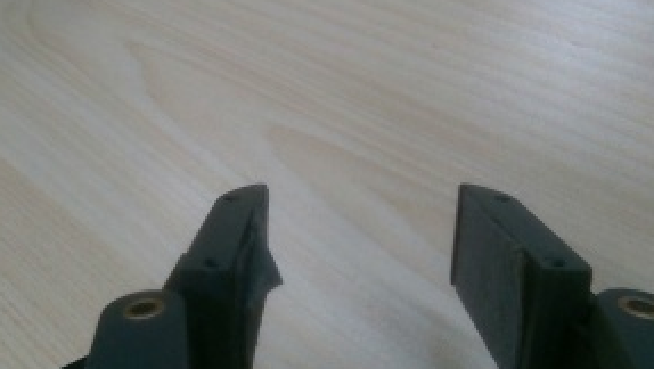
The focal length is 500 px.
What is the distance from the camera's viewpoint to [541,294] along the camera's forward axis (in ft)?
0.234

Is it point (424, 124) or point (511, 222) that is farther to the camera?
point (424, 124)

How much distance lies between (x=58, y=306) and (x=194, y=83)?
3.72 inches

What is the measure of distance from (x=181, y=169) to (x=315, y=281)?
6.4 cm

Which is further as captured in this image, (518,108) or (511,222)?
(518,108)

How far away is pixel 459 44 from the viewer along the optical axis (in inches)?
7.46

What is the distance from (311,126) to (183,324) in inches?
4.71

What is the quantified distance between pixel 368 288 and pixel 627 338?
83 mm

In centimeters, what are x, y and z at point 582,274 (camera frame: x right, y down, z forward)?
(3.6, 1.3, 7.0)

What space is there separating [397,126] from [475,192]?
0.078m

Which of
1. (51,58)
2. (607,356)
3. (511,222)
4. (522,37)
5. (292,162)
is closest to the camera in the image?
(607,356)

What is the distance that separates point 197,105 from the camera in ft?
0.613

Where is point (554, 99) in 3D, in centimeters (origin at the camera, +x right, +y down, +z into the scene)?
(7.7, -2.9, 16.9)

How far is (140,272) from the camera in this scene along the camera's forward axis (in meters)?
0.150

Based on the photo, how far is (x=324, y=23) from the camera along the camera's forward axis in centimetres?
20.5

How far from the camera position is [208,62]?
199mm

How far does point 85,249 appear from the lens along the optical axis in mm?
157

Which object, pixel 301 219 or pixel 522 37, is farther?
pixel 522 37

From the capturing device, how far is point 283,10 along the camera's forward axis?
8.39 inches

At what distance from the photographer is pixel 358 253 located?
0.146 metres

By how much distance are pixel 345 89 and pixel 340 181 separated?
0.040 m

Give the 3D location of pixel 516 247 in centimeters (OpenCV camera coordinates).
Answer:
(2.9, 1.0, 7.7)

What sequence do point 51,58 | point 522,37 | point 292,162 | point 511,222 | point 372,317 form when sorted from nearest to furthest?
point 511,222 → point 372,317 → point 292,162 → point 522,37 → point 51,58
